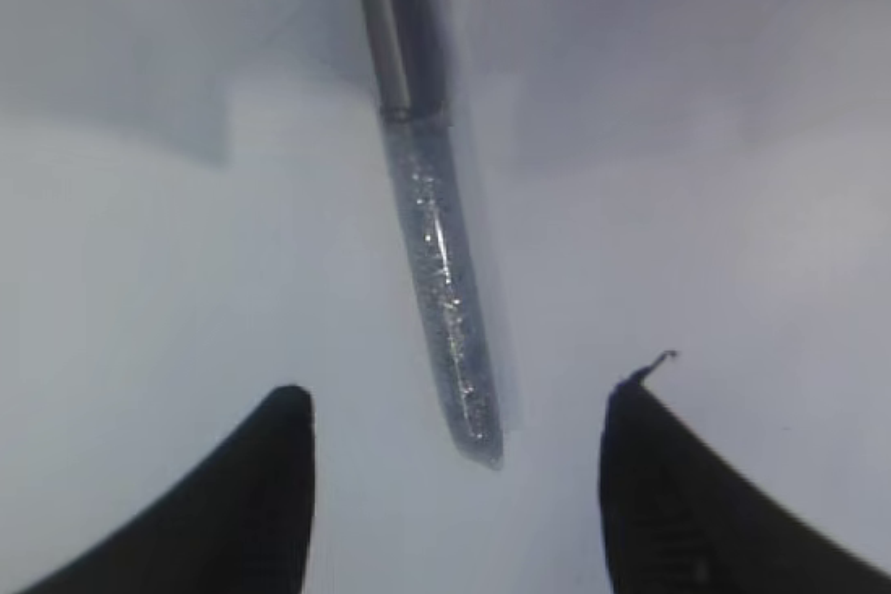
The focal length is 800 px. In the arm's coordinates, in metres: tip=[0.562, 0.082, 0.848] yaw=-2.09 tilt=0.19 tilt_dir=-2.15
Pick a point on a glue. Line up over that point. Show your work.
Glue: pixel (435, 273)
Going straight down, the gripper lands at: (395, 241)
Error right in the image ≈ 0.008 m
Error up in the image ≈ -0.004 m
Image right, in the arm's axes = (cos(yaw), sin(yaw)) = (cos(-2.09), sin(-2.09)) = (-0.496, -0.868)
Image up, in the arm's axes = (-sin(yaw), cos(yaw)) = (0.868, -0.496)
Move = error right × image right + error up × image up = 0.008 × (-0.496, -0.868) + (-0.004) × (0.868, -0.496) = (-0.007, -0.005) m
New position = tip + move = (0.562, 0.082) + (-0.007, -0.005) = (0.555, 0.077) m
Distance to move = √((-0.007)² + (-0.005)²) = 0.009 m
Lined up to begin with (within 0.02 m)? 0.009 < 0.02, so yes
